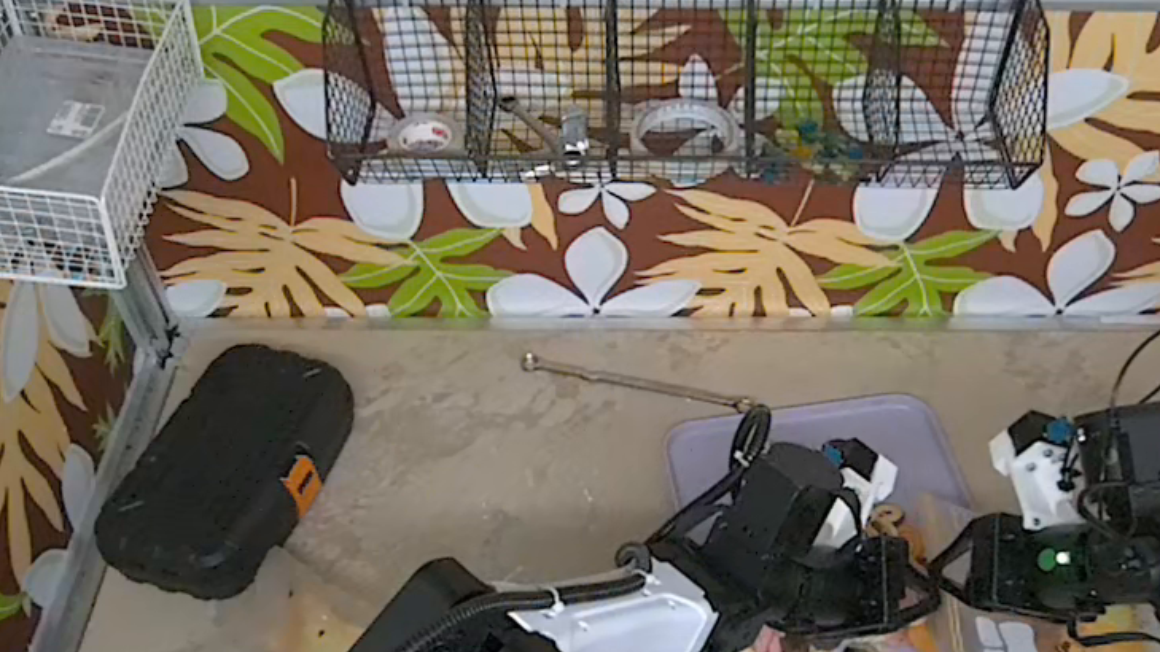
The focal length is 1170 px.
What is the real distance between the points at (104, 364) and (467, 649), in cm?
77.5
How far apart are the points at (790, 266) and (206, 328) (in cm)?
63.1
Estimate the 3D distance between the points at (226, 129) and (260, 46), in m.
0.104
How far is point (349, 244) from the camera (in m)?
1.194
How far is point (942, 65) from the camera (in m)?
0.999
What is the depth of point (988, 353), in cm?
121.4
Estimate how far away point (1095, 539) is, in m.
0.759
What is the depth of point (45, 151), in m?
0.849
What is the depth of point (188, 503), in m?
1.011
